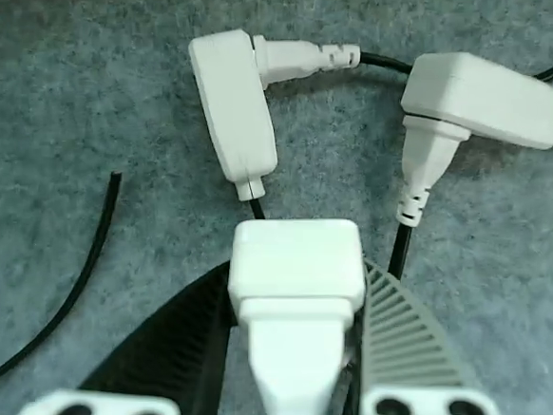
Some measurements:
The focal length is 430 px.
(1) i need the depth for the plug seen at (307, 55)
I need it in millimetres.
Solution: 145 mm
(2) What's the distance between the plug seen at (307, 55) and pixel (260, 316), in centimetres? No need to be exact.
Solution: 9 cm
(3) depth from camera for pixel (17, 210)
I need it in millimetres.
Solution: 171 mm
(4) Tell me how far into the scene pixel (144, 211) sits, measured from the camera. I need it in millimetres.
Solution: 170 mm
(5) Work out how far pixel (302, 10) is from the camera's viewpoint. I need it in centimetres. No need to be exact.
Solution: 17 cm
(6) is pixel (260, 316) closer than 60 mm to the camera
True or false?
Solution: false
